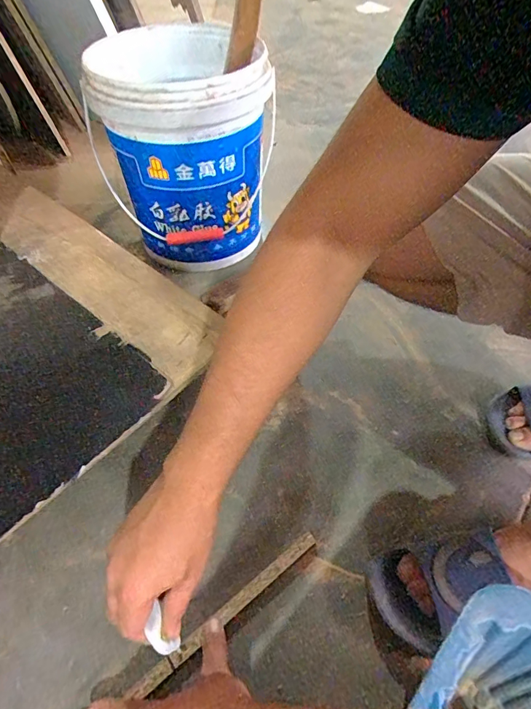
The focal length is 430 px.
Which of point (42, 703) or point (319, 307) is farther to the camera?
point (42, 703)

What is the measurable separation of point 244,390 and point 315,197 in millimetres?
164

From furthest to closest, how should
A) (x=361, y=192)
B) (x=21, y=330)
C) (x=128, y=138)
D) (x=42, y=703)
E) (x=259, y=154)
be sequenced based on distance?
1. (x=259, y=154)
2. (x=128, y=138)
3. (x=21, y=330)
4. (x=42, y=703)
5. (x=361, y=192)

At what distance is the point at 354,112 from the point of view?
0.296 m

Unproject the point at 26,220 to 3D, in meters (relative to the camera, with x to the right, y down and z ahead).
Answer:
(-0.418, -0.235, 0.743)

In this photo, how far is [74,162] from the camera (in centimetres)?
110.1

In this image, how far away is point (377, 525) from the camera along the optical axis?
0.542m

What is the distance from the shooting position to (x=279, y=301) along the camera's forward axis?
0.340 m

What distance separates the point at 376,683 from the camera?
0.433 metres

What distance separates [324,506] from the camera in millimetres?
560

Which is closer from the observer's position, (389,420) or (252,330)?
(252,330)

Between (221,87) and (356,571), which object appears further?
(221,87)

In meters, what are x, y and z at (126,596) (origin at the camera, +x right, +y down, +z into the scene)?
(-0.114, 0.199, 0.349)

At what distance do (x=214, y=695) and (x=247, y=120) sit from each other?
2.389 ft

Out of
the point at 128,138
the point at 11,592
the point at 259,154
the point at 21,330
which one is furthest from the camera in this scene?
the point at 259,154

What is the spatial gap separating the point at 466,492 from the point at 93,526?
49.0cm

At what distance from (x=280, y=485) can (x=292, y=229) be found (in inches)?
14.45

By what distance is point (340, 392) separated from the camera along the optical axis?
0.667 metres

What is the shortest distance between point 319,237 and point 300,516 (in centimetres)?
37.3

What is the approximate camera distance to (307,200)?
0.331 m

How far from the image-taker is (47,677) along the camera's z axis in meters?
0.437

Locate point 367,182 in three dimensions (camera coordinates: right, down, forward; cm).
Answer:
(7.4, -12.4, 30.7)

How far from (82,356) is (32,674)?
351mm
